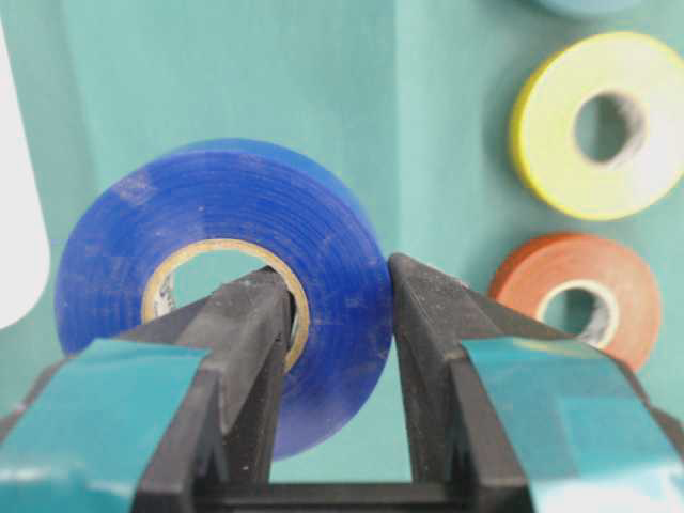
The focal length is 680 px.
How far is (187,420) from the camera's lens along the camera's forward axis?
0.255ft

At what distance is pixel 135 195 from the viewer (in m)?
0.135

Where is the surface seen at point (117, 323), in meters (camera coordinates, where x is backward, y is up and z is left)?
(-0.143, -0.015, 0.045)

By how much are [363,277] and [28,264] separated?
18.0 cm

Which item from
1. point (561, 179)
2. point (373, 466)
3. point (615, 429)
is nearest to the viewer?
point (615, 429)

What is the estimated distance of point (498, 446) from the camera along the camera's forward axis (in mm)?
74

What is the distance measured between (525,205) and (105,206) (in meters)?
0.222

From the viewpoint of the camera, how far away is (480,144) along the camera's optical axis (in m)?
0.306

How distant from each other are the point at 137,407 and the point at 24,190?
0.693 ft

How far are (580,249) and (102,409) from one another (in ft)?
0.854

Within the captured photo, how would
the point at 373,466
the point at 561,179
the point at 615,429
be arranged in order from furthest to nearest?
the point at 373,466 → the point at 561,179 → the point at 615,429

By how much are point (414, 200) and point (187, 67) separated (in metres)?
0.116

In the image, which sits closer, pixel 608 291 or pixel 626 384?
pixel 626 384

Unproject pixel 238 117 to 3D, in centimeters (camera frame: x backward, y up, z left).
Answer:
(-30.0, 5.9, 4.1)

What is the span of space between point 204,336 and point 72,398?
0.090ft

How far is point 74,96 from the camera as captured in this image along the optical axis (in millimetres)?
296

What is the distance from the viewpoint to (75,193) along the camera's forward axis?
305 millimetres

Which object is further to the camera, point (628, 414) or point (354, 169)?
point (354, 169)

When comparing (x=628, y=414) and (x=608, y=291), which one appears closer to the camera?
(x=628, y=414)

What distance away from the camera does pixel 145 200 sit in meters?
0.136

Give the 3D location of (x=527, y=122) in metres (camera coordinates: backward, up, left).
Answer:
(-0.287, 0.054, -0.083)

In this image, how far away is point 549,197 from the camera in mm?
295

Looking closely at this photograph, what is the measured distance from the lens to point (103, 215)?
13.6 cm
